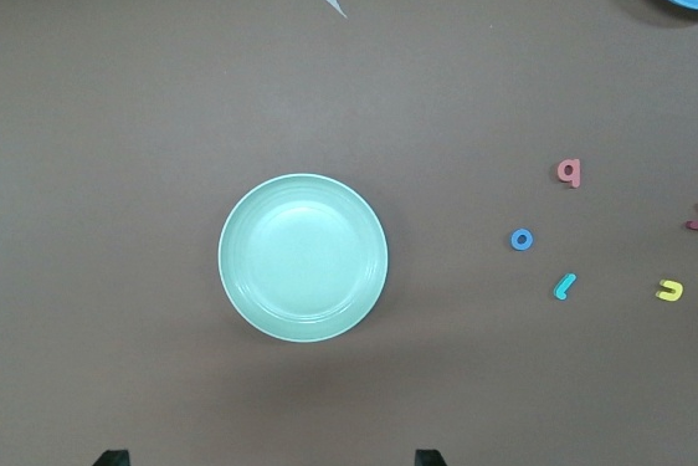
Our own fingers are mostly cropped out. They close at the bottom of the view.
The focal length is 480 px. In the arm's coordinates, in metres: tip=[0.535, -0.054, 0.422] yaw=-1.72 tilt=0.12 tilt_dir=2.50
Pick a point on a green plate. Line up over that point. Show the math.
Green plate: at (302, 251)
Going straight down, the gripper lands at: (315, 262)
Offset right in the picture: about -0.016 m
Offset up in the picture: about 0.013 m
Picture right, in the arm's axes = (cos(yaw), sin(yaw)) = (cos(-1.72), sin(-1.72)) = (-0.149, -0.989)
Picture up, in the arm's axes = (-sin(yaw), cos(yaw)) = (0.989, -0.149)
Move = offset right * picture right + offset up * picture up = -0.016 * (-0.149, -0.989) + 0.013 * (0.989, -0.149) = (0.015, 0.014) m
Goal = tip + move = (0.535, -0.054) + (0.015, 0.014) = (0.550, -0.040) m
Length of the move = sqrt(0.015^2 + 0.014^2) = 0.021 m
Lined up before moving (within 0.02 m)? 0.021 >= 0.02, so no
